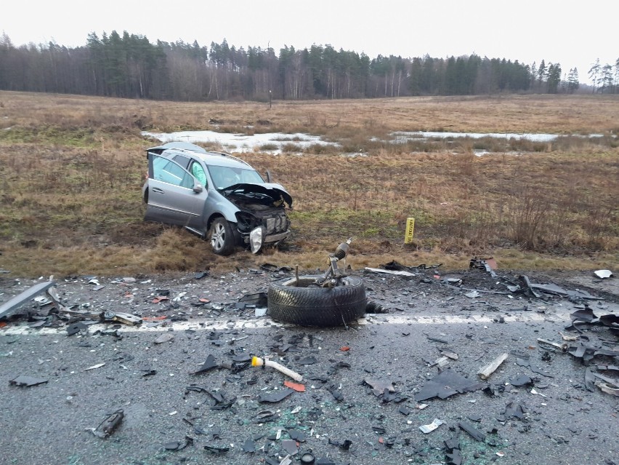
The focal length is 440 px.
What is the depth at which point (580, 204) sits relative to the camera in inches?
526

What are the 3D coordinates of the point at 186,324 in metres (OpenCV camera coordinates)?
(-1.35, 1.01, 4.79)

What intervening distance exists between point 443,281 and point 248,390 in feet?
13.0

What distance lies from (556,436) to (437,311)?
235 centimetres

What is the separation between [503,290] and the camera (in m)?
6.27

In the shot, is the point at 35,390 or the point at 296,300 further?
the point at 296,300

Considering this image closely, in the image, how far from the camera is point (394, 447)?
118 inches

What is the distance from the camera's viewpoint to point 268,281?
6355 mm

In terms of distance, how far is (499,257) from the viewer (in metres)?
8.17

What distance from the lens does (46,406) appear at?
10.8 feet

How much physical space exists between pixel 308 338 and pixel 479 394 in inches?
66.6

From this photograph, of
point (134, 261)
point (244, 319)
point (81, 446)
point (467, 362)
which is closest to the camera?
point (81, 446)

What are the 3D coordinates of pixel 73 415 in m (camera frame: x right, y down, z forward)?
(-1.73, 1.34, 3.20)

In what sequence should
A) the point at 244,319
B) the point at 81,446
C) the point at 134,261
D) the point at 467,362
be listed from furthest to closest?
the point at 134,261 → the point at 244,319 → the point at 467,362 → the point at 81,446

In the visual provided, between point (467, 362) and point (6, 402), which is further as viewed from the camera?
point (467, 362)

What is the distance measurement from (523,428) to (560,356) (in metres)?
1.45

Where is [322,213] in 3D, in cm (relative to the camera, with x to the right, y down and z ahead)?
(35, -49, 1143)

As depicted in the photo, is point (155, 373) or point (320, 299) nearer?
point (155, 373)

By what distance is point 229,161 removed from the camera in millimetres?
9422

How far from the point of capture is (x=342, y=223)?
419 inches

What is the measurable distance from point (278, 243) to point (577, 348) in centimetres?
546

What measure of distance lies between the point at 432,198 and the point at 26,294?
36.9ft

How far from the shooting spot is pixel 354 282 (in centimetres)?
530
